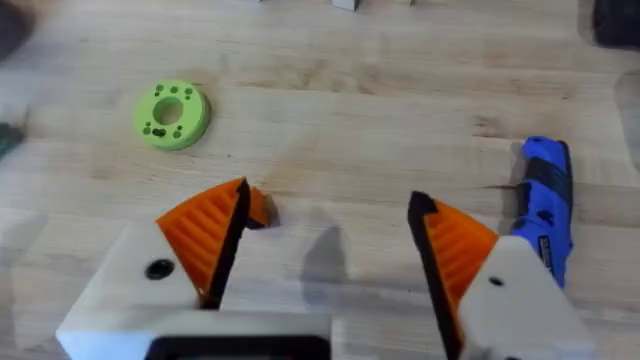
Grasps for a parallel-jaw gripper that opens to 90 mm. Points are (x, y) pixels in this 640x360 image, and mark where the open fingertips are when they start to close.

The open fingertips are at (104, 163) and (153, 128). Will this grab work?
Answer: No

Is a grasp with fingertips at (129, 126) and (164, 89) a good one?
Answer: No

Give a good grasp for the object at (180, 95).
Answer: [[151, 152], [170, 117]]

